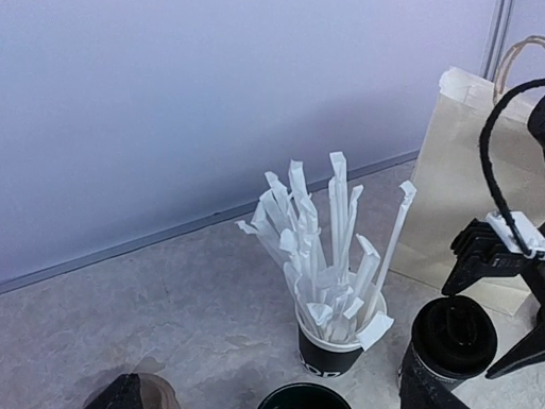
Input: Give me the depth of the spot at column 344, row 4. Measure in mm.
Output: Approximately 495mm.
Input: how much behind the spot at column 65, row 192 is the spot at column 322, row 107
Measure in mm.
Output: 129mm.
Input: Farther one, the spot at column 493, row 312 or the spot at column 369, row 51?
Output: the spot at column 369, row 51
Input: For this image, determine the depth of the spot at column 119, row 326. Measure in mm.
Output: Depth: 435mm.
Input: Quick one: depth of the spot at column 471, row 385? Measure in mm.
Output: That's 375mm.
Input: Straight-line distance, the spot at column 344, row 4 to the spot at column 322, row 107? Measure in mm.
Output: Somewhere around 172mm.
